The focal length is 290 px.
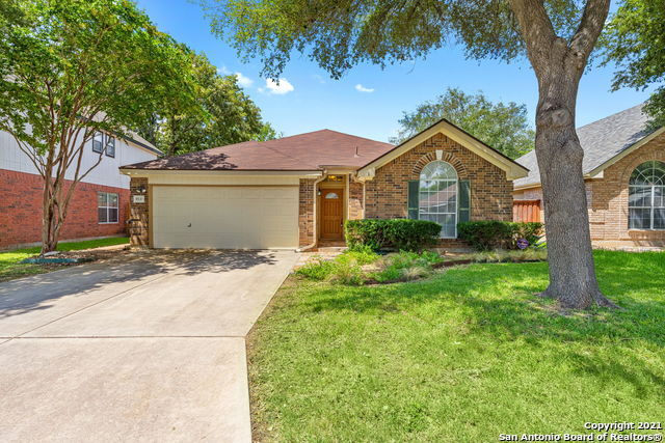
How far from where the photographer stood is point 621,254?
909cm

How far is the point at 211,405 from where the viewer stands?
7.61 feet

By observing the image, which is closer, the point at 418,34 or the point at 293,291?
the point at 293,291

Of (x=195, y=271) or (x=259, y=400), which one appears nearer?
(x=259, y=400)

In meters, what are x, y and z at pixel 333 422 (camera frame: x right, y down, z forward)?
(0.00, 1.42, 2.06)

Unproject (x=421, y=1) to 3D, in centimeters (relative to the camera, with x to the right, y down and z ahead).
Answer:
(241, -598, 791)

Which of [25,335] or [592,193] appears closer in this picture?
[25,335]

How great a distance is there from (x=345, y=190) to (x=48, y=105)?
31.8ft

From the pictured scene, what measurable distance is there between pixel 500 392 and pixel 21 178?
1673 cm

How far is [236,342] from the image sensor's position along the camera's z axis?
131 inches

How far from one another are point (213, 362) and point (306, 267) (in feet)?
13.5

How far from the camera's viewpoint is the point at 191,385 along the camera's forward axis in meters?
2.56

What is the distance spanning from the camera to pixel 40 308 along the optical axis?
4.55m

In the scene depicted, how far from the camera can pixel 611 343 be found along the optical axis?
310cm

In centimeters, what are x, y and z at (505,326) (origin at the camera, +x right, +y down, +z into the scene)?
(213, 129, 359)

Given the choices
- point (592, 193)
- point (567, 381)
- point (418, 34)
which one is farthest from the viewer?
point (592, 193)

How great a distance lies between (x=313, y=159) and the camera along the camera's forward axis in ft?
40.2

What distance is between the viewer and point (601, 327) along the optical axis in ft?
11.4

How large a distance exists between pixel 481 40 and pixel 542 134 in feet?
19.4

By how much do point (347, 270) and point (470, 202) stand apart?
6307mm

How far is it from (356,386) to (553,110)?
4.72 m

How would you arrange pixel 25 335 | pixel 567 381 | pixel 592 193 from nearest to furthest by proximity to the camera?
pixel 567 381 < pixel 25 335 < pixel 592 193

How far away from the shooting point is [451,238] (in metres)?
10.3
